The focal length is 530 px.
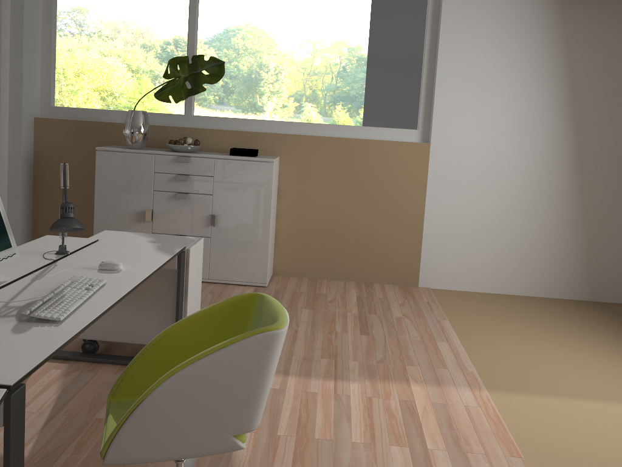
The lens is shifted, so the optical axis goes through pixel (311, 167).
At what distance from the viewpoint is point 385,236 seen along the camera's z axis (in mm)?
4832

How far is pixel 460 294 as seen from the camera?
15.6 ft

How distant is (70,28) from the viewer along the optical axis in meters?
4.93

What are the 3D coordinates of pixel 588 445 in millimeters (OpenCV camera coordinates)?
(1311, 1310, 2521)

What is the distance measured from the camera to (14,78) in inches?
185

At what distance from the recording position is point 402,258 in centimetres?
484

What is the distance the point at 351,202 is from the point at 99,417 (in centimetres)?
283

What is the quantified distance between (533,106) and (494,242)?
1242mm

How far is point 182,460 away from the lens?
5.71ft

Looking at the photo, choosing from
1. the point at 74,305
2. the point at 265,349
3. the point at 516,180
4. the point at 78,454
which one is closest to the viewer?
the point at 265,349

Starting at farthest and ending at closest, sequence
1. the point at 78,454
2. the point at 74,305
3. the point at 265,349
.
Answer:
the point at 78,454
the point at 74,305
the point at 265,349

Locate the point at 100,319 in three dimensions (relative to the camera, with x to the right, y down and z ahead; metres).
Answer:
(-1.20, 0.87, 3.06)

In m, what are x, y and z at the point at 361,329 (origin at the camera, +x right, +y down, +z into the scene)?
(0.36, 1.14, 3.75)

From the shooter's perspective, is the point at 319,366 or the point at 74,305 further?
the point at 319,366

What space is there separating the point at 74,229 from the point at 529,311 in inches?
142

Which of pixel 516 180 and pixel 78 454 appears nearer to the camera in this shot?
pixel 78 454

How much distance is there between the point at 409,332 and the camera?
3.75 m

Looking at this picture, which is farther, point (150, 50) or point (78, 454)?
point (150, 50)

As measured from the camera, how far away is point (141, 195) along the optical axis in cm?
453

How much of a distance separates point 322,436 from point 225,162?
251cm

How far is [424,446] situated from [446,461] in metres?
0.12

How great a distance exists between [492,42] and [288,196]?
7.34 feet

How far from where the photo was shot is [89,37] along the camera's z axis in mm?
4934
